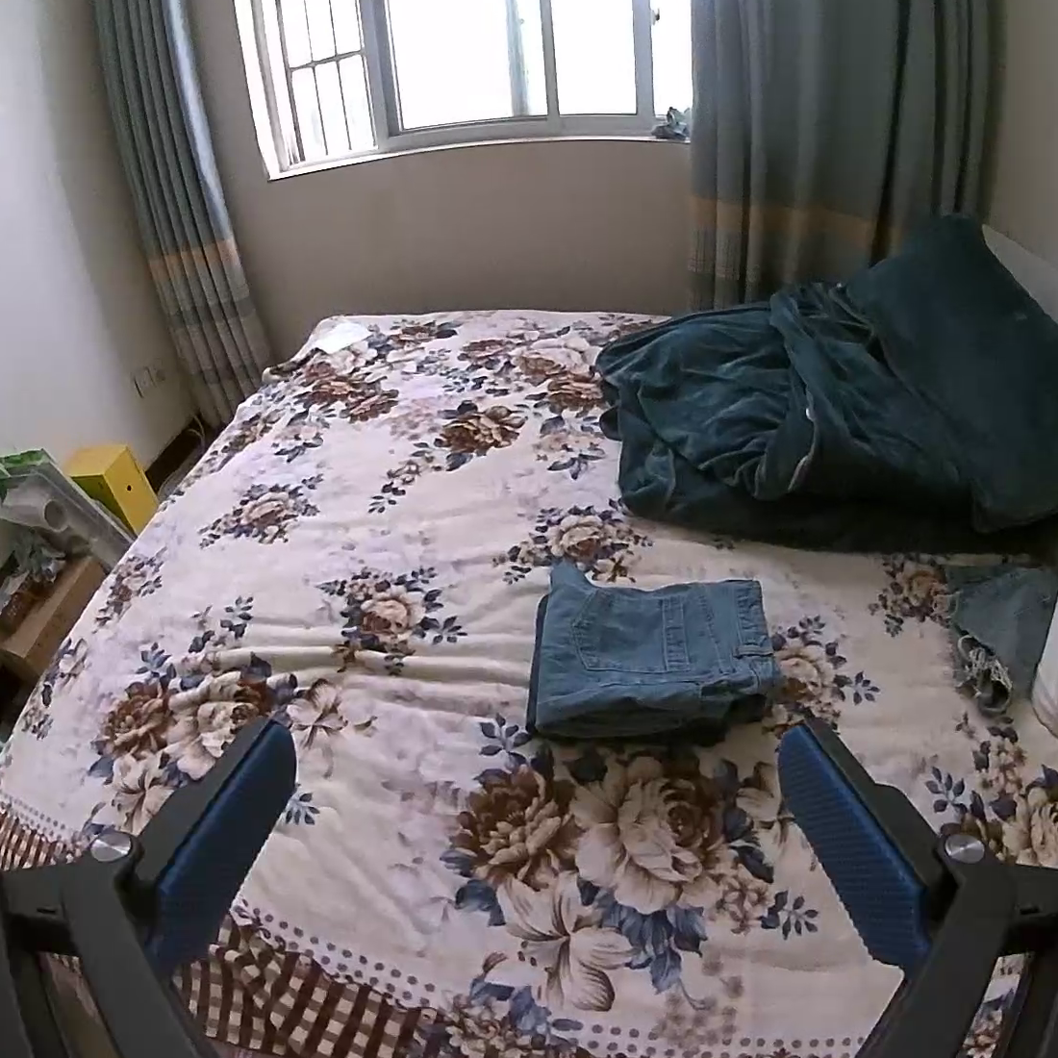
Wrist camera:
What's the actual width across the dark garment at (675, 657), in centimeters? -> 28.4 centimeters.
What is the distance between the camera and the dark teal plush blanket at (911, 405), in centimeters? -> 86.3 centimeters.
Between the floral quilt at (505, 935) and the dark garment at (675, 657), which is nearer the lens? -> The floral quilt.
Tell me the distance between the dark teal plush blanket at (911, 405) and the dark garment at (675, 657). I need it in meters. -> 0.662 meters.
